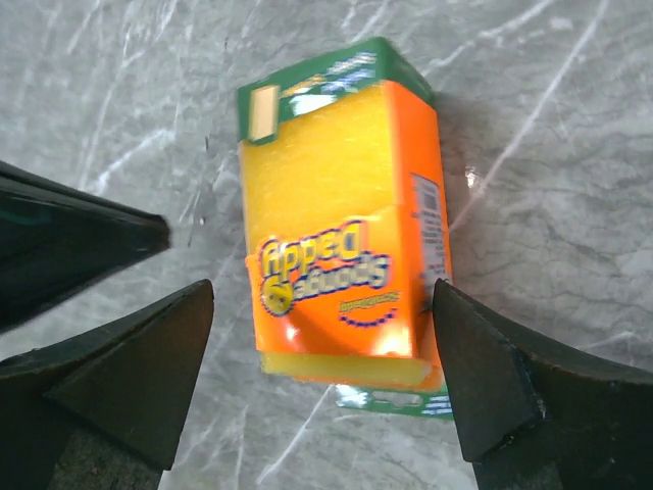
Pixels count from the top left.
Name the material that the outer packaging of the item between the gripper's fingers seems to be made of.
Printed cardboard
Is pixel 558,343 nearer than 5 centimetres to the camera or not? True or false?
false
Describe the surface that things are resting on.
It is a grey, marble-patterned surface with white veins.
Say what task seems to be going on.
The gripper seems to be reaching down to pick up a packaged sponge.
